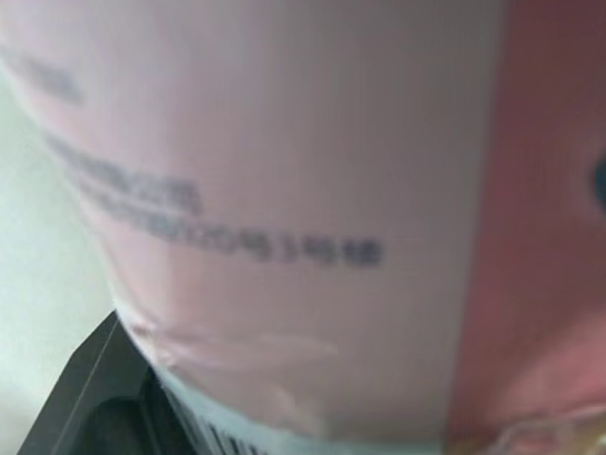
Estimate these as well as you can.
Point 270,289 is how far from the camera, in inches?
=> The camera is 2.0 in from point 270,289.
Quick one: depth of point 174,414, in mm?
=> 66 mm or so.
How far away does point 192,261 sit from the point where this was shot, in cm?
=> That's 5.3 cm.
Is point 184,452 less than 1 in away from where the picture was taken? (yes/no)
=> no
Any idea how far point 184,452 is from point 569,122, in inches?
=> 2.3 in or so.
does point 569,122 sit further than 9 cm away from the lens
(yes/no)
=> no
